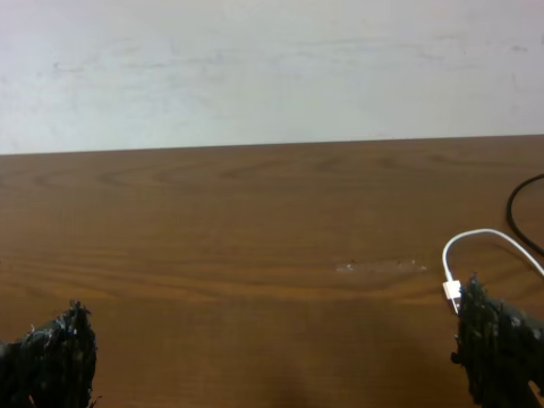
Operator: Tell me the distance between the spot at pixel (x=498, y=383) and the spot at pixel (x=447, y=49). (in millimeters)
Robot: 554 millimeters
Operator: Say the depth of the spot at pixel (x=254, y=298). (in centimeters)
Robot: 32.8 centimeters
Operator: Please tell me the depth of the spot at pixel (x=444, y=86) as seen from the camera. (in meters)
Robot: 0.554 meters
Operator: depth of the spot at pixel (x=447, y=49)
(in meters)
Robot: 0.527 meters
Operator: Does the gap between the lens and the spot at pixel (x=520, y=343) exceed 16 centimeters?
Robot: no
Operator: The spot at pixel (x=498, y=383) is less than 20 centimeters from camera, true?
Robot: yes
